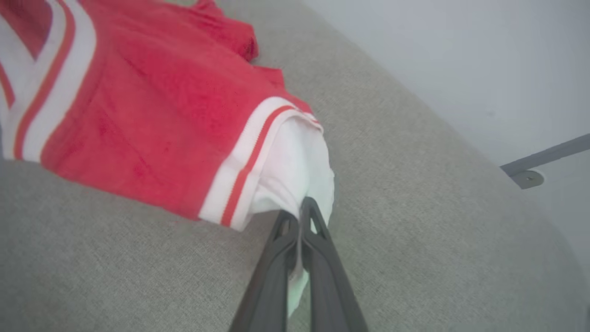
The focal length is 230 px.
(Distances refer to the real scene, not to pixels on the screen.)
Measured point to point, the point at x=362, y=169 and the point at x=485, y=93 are 260mm apart.
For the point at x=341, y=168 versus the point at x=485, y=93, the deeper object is the point at x=485, y=93.
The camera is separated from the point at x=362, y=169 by 228mm.
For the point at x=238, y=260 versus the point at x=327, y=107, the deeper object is the point at x=327, y=107.
